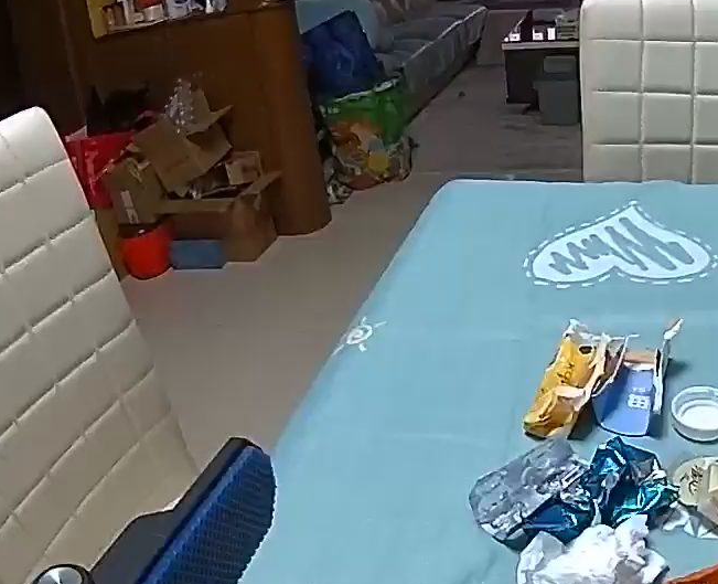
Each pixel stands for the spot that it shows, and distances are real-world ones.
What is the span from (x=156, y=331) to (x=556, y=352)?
1896 millimetres

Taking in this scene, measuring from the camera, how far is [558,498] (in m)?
0.320

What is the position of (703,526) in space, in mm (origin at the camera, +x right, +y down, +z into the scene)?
(174, 128, 309)

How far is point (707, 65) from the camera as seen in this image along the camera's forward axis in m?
0.697

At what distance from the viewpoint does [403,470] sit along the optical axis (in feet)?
1.314

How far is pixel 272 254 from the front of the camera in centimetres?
247.5

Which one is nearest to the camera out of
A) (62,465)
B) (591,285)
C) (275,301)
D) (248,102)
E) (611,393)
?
(611,393)

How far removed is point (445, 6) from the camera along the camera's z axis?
491.0cm

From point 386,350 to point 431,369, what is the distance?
0.146 ft

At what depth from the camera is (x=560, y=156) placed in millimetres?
2845

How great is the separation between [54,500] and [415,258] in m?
0.461

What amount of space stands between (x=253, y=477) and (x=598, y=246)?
1.747 feet

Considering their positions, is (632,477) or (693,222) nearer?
(632,477)

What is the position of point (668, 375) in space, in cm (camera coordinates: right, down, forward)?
(20.4, 5.9, 41.7)

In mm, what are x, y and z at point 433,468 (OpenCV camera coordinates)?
(42, 106, 398)

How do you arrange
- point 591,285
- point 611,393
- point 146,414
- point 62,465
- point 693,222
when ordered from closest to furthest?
point 611,393
point 591,285
point 693,222
point 62,465
point 146,414

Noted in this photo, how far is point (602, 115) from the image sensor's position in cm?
76.5

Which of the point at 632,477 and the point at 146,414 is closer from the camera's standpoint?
the point at 632,477

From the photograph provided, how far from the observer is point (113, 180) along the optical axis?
2388mm

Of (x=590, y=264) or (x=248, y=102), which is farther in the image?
(x=248, y=102)

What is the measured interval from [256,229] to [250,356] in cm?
66.5

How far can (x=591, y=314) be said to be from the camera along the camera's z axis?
0.499m

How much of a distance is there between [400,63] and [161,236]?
5.102ft
